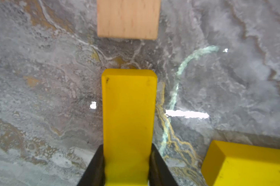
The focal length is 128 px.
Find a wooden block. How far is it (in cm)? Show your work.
Pixel: (128, 1)
Edges: (96, 2), (160, 2)
Size in pixels = 160 − 96 = 64 px
True size ≈ 2.9 cm
Depth = focal length × true size / size in pixels = 128 × 2.9 / 64 = 5.8 cm
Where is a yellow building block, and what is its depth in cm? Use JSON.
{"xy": [128, 107], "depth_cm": 7.2}
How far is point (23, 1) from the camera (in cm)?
7.2
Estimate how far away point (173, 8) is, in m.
0.071
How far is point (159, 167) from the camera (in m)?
0.070
